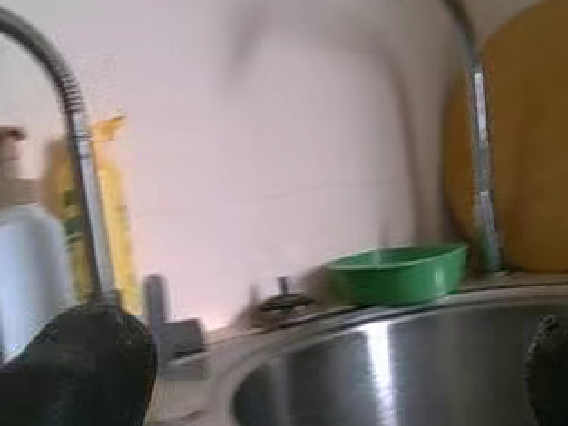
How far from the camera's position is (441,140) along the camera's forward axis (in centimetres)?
85.8

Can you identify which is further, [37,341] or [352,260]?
[352,260]

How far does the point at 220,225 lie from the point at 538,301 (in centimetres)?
29.2

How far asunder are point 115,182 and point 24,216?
8.3cm

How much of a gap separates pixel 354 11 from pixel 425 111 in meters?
0.14

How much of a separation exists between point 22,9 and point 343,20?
1.125 ft

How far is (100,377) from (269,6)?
2.286ft

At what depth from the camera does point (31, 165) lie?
570 mm

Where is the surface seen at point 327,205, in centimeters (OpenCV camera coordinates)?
(4.5, -0.7, 75.9)

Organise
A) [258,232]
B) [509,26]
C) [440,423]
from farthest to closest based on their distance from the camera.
[509,26] → [258,232] → [440,423]

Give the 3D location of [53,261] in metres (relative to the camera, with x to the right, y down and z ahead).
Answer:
(-0.162, 0.035, 0.520)

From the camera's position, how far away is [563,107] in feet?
2.50

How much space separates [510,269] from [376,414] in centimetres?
25.7

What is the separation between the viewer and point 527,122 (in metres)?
0.79

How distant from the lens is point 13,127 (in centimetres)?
51.8

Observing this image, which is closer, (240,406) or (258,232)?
(240,406)

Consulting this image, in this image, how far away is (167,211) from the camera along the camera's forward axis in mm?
641

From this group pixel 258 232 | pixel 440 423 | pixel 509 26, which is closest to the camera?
pixel 440 423

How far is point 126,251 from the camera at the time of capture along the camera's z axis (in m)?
0.57

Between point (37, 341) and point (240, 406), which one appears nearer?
point (37, 341)

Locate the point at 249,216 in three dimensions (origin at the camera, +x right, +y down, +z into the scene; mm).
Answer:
(-32, 4, 698)

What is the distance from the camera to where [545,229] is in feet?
2.48

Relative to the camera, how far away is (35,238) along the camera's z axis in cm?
51.5
